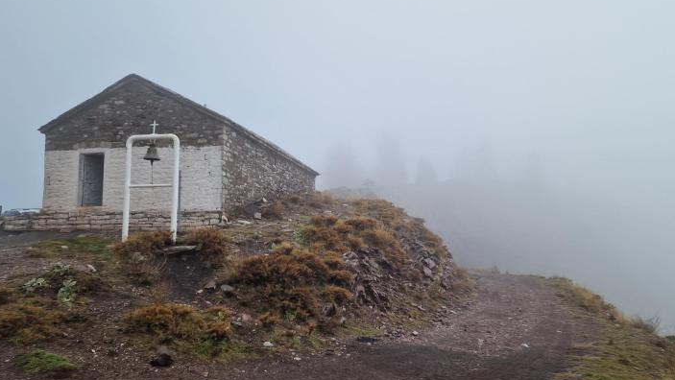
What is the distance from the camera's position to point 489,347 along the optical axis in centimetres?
903

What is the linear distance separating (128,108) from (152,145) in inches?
252

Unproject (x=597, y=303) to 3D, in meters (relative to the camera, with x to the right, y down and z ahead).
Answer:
(10.29, 4.51, 15.47)

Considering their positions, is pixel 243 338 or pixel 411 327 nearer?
pixel 243 338

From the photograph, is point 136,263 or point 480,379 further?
point 136,263

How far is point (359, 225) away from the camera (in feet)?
49.5

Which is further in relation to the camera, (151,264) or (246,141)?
(246,141)

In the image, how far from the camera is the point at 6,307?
281 inches

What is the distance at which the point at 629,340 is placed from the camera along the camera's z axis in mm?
10479

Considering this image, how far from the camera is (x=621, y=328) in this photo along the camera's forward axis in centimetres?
1215

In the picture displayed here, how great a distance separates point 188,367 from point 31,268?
18.2 ft

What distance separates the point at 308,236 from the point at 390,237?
11.0 ft

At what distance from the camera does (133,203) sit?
51.4ft

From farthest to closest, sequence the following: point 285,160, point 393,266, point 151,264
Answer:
point 285,160
point 393,266
point 151,264

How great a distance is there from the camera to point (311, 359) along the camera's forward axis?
24.0 feet

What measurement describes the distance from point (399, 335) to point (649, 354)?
5784mm

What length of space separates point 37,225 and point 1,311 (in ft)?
34.7

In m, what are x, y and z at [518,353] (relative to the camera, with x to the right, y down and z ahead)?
(3.94, 3.58, 8.57)

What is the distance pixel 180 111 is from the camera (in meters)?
16.1

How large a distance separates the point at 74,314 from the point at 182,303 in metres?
1.98

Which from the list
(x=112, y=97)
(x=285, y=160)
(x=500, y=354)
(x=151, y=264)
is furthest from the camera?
(x=285, y=160)

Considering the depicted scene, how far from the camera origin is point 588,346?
9270 millimetres

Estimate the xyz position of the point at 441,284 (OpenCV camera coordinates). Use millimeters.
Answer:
(3971, 3626, 15103)
